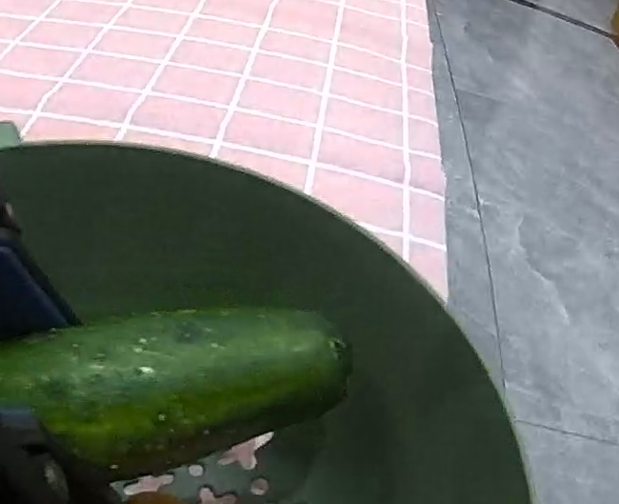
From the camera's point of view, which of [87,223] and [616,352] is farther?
[616,352]

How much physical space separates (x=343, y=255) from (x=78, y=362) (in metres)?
0.079

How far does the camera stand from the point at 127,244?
210mm

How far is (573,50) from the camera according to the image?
1808 millimetres

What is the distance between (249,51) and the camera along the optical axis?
1.443 feet

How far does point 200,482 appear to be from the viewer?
210 millimetres

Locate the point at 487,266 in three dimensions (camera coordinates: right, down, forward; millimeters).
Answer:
(256, 13, 1011)

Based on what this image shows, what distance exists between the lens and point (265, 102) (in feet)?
1.301

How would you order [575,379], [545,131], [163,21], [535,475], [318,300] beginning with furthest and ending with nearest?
1. [545,131]
2. [575,379]
3. [535,475]
4. [163,21]
5. [318,300]

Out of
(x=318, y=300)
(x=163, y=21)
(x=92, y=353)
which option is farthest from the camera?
(x=163, y=21)

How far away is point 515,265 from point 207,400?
0.932 m

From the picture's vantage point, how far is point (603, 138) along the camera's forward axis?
4.709ft

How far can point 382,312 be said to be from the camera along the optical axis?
19.1 cm

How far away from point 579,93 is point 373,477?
1.594 meters

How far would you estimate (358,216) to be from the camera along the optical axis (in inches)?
13.25

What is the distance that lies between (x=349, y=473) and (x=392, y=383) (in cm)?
3.2

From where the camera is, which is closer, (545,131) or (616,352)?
(616,352)

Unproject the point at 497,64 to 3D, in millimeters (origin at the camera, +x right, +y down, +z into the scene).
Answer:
(437, -444, 1574)

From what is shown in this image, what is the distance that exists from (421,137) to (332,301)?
0.228 meters

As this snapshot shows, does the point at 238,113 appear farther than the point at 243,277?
Yes

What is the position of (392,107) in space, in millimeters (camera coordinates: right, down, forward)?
(51, -88, 424)

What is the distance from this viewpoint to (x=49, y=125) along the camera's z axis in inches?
13.53

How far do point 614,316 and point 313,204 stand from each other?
928 mm
